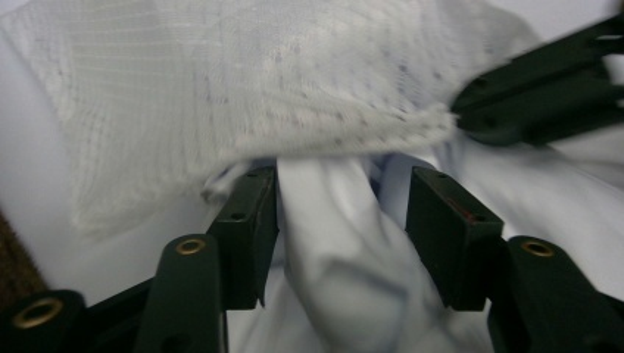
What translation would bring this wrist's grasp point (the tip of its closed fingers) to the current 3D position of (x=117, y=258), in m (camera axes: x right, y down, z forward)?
(-0.125, 0.041, 0.074)

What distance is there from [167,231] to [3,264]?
0.077m

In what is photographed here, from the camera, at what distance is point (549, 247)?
0.203 feet

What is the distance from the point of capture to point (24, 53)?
214 millimetres

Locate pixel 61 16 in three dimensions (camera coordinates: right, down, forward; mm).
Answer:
(-173, -110, 219)

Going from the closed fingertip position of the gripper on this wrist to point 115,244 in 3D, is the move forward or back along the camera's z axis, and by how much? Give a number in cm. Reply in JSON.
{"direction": "forward", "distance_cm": 7.6}

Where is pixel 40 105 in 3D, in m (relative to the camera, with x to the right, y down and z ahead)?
(-0.178, -0.047, 0.207)

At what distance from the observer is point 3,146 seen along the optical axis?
0.198m

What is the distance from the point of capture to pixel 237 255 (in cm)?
6.8

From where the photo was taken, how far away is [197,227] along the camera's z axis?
0.196m

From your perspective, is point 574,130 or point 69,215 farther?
point 69,215

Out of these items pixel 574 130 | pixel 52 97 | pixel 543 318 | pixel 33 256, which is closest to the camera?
pixel 543 318

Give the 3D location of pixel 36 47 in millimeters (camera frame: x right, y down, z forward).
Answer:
(-187, -87, 214)

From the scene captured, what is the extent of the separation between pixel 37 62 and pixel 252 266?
244 millimetres

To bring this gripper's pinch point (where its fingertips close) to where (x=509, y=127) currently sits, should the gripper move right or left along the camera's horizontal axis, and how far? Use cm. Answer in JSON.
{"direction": "right", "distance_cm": 4.7}

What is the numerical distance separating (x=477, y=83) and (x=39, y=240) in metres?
0.238

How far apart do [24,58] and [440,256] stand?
0.926 feet

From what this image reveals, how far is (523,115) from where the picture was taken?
8.8 cm

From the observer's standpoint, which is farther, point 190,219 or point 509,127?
point 190,219

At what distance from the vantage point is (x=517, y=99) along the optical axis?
90mm

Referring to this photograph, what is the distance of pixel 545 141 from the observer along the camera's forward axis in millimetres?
93

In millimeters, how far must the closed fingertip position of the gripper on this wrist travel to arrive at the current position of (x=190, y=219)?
121

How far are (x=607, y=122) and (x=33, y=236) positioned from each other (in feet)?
0.876

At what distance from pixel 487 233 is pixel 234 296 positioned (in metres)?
0.054

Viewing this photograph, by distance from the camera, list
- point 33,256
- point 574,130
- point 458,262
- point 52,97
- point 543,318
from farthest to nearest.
point 52,97, point 33,256, point 574,130, point 458,262, point 543,318

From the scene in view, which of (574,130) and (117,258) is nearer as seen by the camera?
(574,130)

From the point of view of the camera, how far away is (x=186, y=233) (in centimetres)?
19.5
